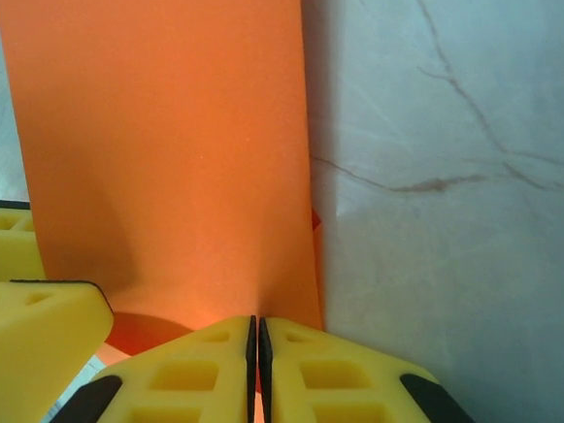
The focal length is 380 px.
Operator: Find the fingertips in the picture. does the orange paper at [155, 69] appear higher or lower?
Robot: Higher.
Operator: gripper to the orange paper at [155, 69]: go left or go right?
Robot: Left.
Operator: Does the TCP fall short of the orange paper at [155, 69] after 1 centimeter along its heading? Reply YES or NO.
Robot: YES.
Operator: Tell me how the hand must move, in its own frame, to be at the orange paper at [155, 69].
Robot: Left 0.024 m, then up 0.059 m, then forward 0.021 m.
